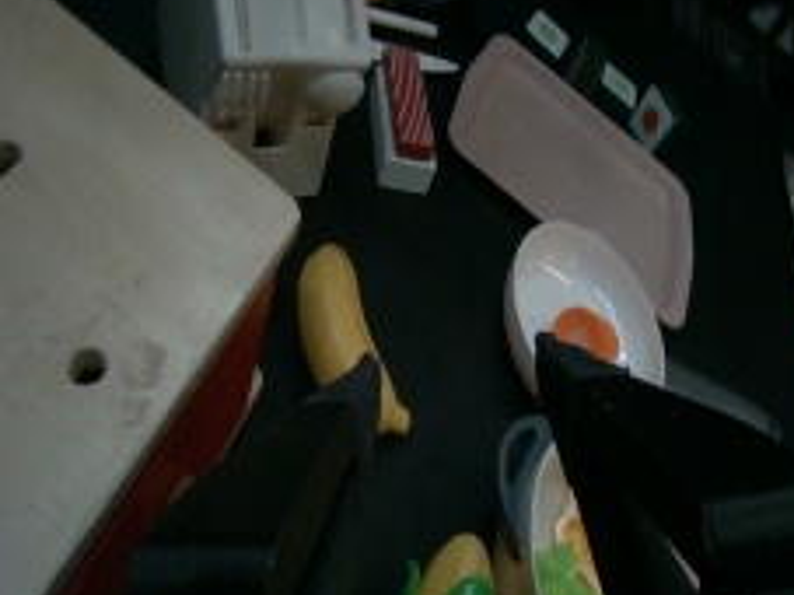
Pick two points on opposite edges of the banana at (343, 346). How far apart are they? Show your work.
Real span ≈ 3.1 cm
Edges: (309, 359), (371, 336)
Span in pixels = √((371 - 309)² + (359 - 336)²) = 66 px
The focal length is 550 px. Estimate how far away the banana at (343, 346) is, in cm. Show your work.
Distance from the camera = focal length · real span / span in pixels = 550 · 3.1 / 66 = 25.8 cm
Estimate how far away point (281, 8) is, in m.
0.223
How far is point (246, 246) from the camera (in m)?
0.171
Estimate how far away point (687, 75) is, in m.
0.577
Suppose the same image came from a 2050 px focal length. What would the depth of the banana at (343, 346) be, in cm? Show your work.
Distance from the camera = focal length · real span / span in pixels = 2050 · 3.1 / 66 = 96.3 cm
